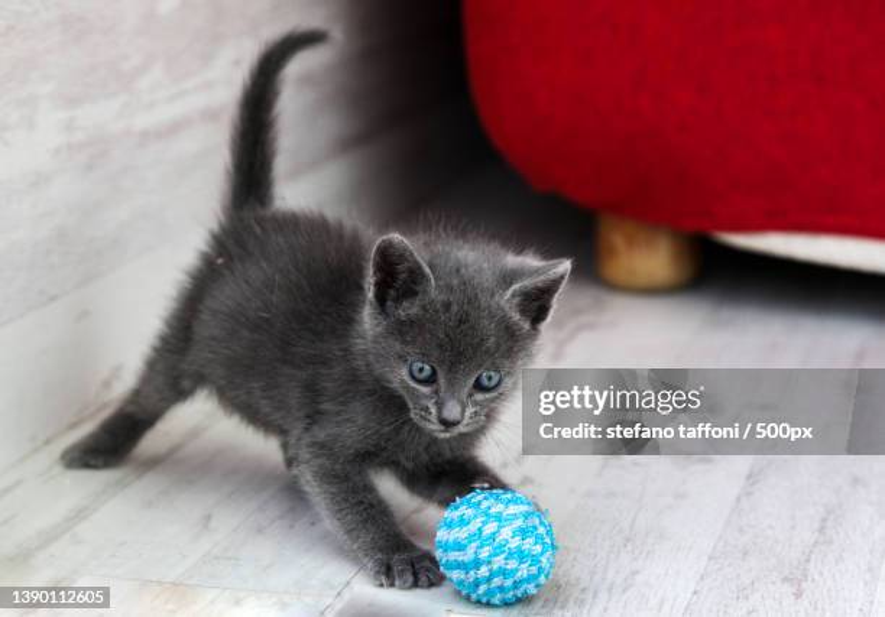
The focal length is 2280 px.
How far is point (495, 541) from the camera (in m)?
0.857
